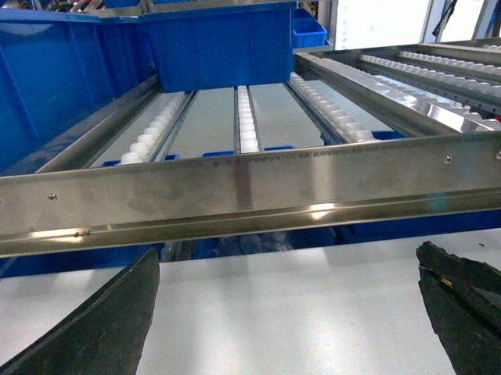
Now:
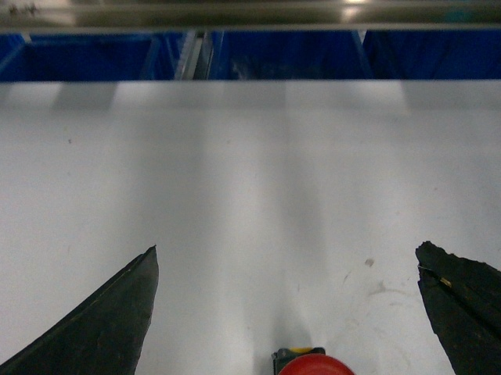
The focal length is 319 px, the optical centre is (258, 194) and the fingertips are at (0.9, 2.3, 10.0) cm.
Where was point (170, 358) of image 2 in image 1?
out of view
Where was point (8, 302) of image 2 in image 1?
out of view
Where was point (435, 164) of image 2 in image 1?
[350, 305]
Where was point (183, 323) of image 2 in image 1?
out of view
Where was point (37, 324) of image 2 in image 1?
out of view
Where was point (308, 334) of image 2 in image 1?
out of view
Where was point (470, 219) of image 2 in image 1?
[377, 343]
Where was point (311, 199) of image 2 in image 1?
[266, 341]
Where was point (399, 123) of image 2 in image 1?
[324, 277]
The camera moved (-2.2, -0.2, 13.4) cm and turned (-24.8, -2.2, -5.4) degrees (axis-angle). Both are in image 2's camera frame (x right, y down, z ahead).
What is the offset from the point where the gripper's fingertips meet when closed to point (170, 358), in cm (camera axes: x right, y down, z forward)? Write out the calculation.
Match in image 1: out of view, so can't triangulate
Estimated depth ≈ 18.5 cm
Right of the camera = (x - centre x) · depth / focal length = (170 - 258) · 18.5 / 319 = -5.1 cm
Down from the camera = (y - centre y) · depth / focal length = (358 - 194) · 18.5 / 319 = 9.5 cm
From the fingertips = (right, down, depth) - fingertips = (-5.1, 9.5, 18.5) - (0.9, 2.3, 10.0) = (-6.0, 7.2, 8.5) cm
If I closed now, would that point be between the fingertips? no
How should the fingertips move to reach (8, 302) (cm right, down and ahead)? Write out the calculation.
Match in image 1: out of view, so can't triangulate
Estimated depth ≈ 20.8 cm
Right of the camera ≈ -16.5 cm
Down from the camera ≈ 7.1 cm
From the fingertips = (right, down, depth) - fingertips = (-16.5, 7.1, 20.8) - (0.9, 2.3, 10.0) = (-17.4, 4.8, 10.8) cm
If I closed now, would that point be between the fingertips? no
